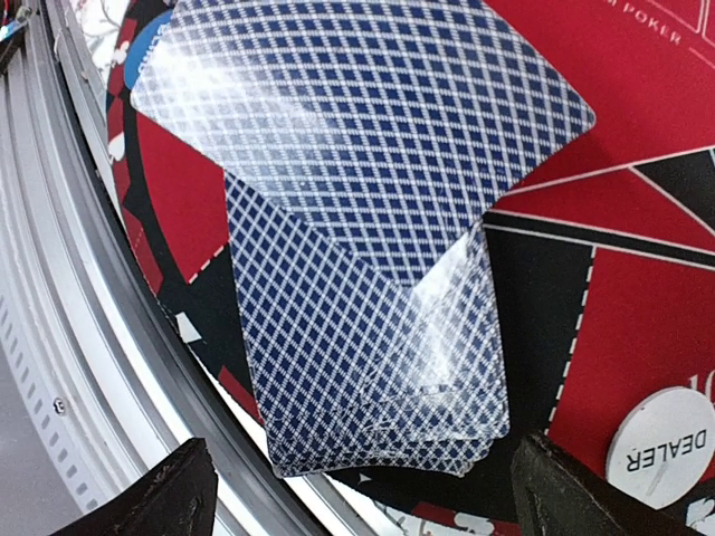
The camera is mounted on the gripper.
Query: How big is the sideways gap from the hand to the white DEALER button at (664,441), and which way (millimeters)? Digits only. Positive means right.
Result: +102
